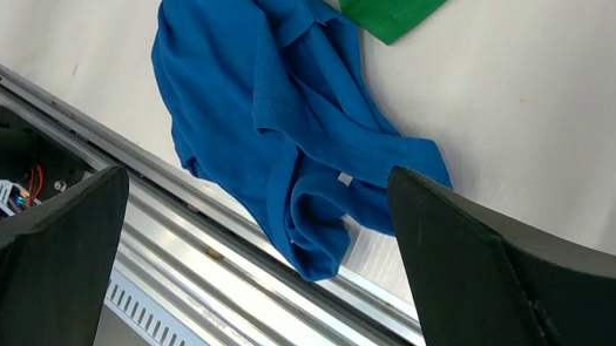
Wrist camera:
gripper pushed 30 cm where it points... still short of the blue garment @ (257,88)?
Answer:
No.
